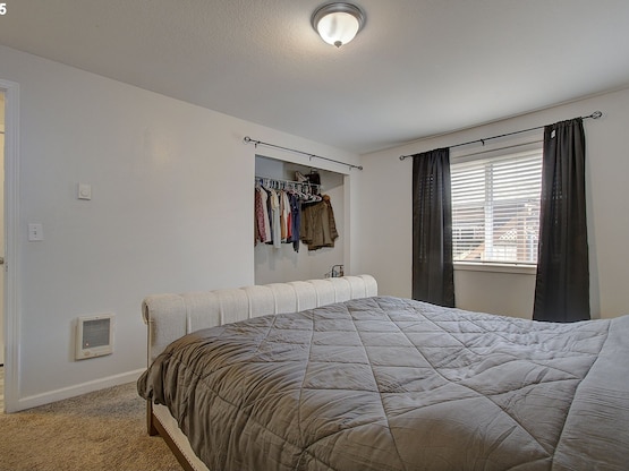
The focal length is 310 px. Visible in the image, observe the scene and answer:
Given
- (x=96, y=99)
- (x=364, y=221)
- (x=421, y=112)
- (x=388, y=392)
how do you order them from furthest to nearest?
(x=364, y=221) → (x=421, y=112) → (x=96, y=99) → (x=388, y=392)

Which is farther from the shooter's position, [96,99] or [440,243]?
[440,243]

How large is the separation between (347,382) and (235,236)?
2.29 metres

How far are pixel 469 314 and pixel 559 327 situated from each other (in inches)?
16.3

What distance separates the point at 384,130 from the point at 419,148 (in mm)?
571

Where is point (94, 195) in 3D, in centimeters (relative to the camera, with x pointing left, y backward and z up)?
(158, -224, 29)

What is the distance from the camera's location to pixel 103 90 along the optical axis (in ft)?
7.48

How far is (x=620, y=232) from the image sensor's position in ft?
7.65

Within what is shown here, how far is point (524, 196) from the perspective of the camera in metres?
2.83

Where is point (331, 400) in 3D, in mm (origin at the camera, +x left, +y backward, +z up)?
(-45, -810, -431)

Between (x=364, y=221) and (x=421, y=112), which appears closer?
(x=421, y=112)

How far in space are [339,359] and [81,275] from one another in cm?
202

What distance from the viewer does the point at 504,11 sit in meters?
1.57

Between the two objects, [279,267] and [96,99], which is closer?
[96,99]

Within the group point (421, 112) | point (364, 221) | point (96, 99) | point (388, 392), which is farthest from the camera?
point (364, 221)

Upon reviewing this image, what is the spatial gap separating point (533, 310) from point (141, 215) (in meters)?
3.34

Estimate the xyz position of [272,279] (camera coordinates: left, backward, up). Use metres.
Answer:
(0.58, -4.28, -0.60)

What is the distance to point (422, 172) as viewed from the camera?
3.46m

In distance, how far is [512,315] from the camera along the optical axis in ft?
9.32

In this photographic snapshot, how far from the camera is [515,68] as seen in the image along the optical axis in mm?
2067

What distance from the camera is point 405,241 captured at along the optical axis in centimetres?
366

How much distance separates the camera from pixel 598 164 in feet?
7.94

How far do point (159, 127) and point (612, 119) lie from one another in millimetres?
3562
